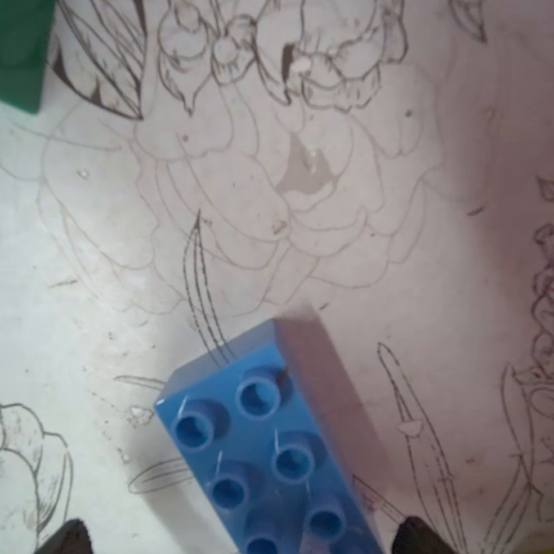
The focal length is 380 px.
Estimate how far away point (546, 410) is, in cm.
9.9
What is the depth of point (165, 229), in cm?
9.5
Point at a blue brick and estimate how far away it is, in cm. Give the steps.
Pixel: (237, 415)
Edge pixels: (213, 506), (332, 450)
Size in the image = √((332 − 213)² + (506 − 450)²) = 132 px
Actual size ≈ 2.9 cm
Depth = focal length × actual size / size in the image = 380 × 2.9 / 132 = 8.3 cm
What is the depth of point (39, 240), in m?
0.098
